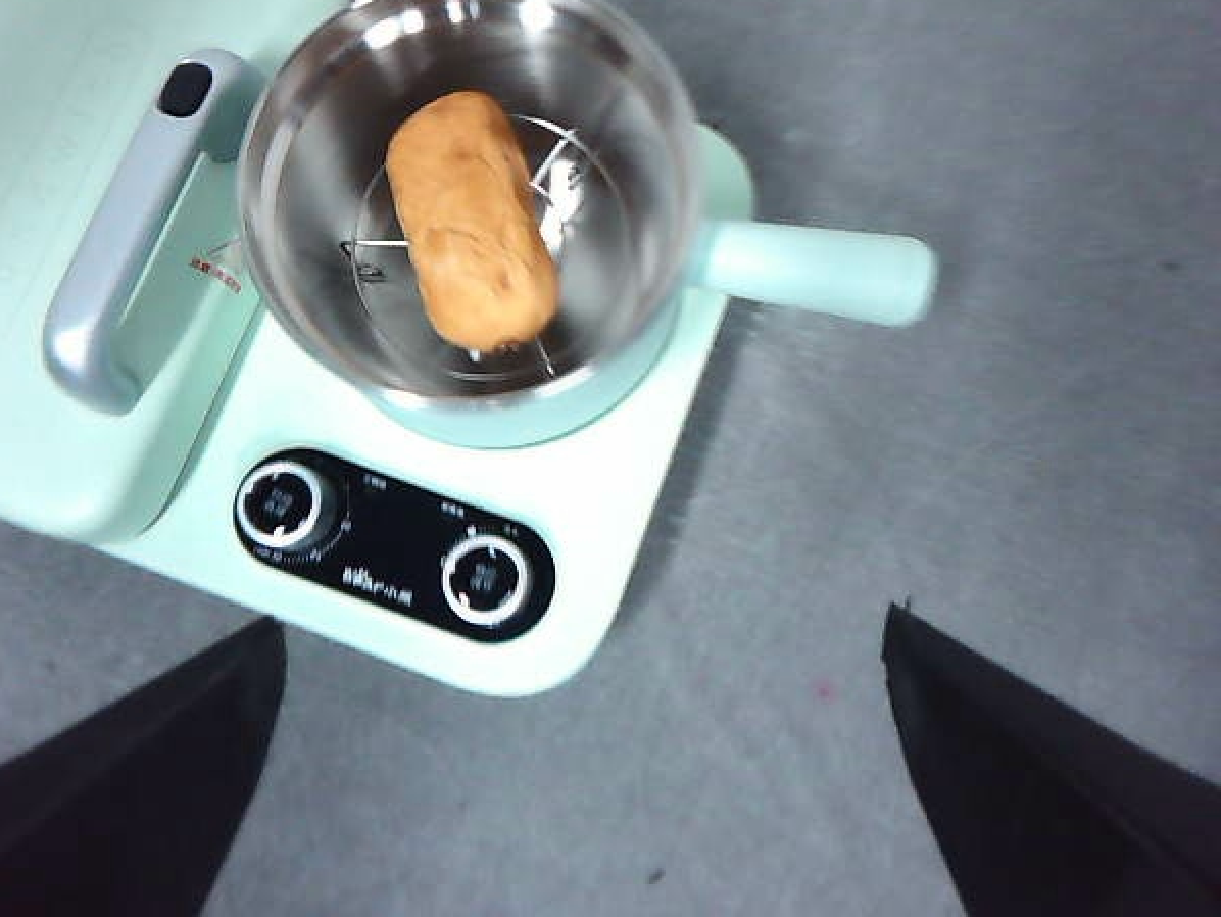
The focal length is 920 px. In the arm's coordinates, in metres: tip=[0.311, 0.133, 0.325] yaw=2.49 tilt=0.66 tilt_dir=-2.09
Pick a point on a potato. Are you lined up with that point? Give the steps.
Potato: at (456, 166)
Where the gripper would land if lowered vertically: (646, 678)
Gap right in the image ≈ -0.058 m
Gap up in the image ≈ 0.162 m
Image right, in the arm's axes = (cos(yaw), sin(yaw)) = (cos(2.49), sin(2.49)) = (-0.795, 0.606)
Image up, in the arm's axes = (-sin(yaw), cos(yaw)) = (-0.606, -0.795)
Move = gap right × image right + gap up × image up = -0.058 × (-0.795, 0.606) + 0.162 × (-0.606, -0.795) = (-0.052, -0.164) m
Goal = tip + move = (0.311, 0.133) + (-0.052, -0.164) = (0.259, -0.031) m
Length of the move = √((-0.052)² + (-0.164)²) = 0.172 m
Lined up (within 0.02 m)? 0.172 ≥ 0.02, so no
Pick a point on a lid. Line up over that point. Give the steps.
Lid: at (47, 58)
Where the gripper would land if lowered vertically: (646, 678)
Gap right in the image ≈ -0.238 m
Gap up in the image ≈ 0.241 m
Image right, in the arm's axes = (cos(yaw), sin(yaw)) = (cos(2.49), sin(2.49)) = (-0.795, 0.606)
Image up, in the arm's axes = (-sin(yaw), cos(yaw)) = (-0.606, -0.795)
Move = gap right × image right + gap up × image up = -0.238 × (-0.795, 0.606) + 0.241 × (-0.606, -0.795) = (0.043, -0.336) m
Goal = tip + move = (0.311, 0.133) + (0.043, -0.336) = (0.354, -0.203) m
Length of the move = √(0.043² + (-0.336)²) = 0.339 m
Already lined up (within 0.02 m)? 0.339 ≥ 0.02, so no
